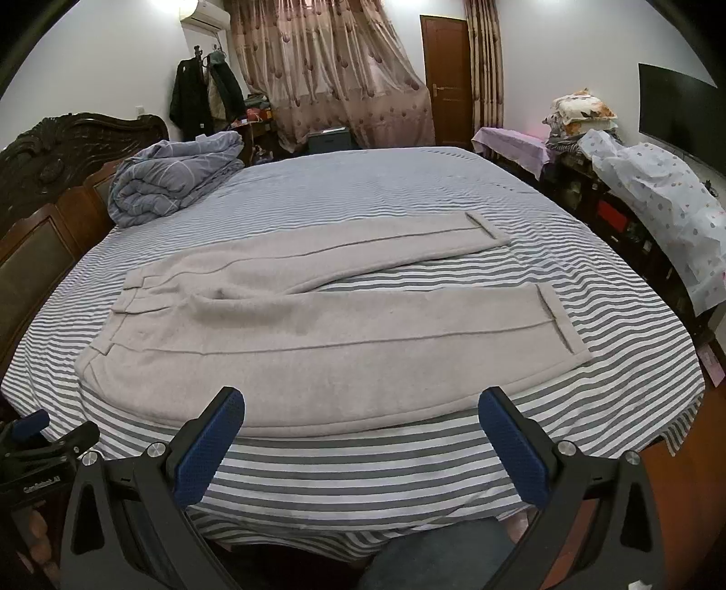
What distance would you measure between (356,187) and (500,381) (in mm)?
714

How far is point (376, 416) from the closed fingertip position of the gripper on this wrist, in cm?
16.0

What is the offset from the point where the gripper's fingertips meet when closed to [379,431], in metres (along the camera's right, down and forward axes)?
(0.018, 0.090, 0.134)

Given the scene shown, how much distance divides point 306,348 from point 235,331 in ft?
0.392

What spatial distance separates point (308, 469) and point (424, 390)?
5.77 inches

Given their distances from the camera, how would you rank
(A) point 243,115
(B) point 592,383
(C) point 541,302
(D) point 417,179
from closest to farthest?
(B) point 592,383
(C) point 541,302
(D) point 417,179
(A) point 243,115

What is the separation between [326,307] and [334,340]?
0.061 metres

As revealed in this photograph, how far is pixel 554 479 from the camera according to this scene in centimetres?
5.1

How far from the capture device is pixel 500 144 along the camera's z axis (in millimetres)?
2045

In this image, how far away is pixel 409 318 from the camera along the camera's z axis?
14.22 inches

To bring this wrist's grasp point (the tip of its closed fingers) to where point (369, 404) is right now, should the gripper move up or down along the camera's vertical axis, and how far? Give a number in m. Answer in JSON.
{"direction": "down", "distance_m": 0.065}

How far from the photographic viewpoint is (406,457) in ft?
0.793

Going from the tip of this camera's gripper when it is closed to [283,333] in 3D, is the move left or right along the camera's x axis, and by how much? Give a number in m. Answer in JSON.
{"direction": "left", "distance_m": 0.103}

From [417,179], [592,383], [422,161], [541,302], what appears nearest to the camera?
[592,383]

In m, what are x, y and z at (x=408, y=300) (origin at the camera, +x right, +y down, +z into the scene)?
(0.067, -0.010, 0.386)

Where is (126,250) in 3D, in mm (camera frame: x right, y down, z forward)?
(-807, -195, 698)

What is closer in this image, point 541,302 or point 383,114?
point 541,302

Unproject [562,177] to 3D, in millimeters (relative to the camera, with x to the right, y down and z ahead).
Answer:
(1448, -931, 1446)

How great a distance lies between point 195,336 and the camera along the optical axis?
368 millimetres

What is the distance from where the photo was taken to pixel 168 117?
1437mm

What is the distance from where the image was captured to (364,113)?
2769mm

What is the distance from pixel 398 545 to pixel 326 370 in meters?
0.212

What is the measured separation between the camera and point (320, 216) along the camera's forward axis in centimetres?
65.1

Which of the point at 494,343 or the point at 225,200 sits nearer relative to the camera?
the point at 494,343

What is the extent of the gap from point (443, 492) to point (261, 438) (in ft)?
0.641

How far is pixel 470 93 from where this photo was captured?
258.6 centimetres

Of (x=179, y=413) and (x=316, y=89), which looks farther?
(x=316, y=89)
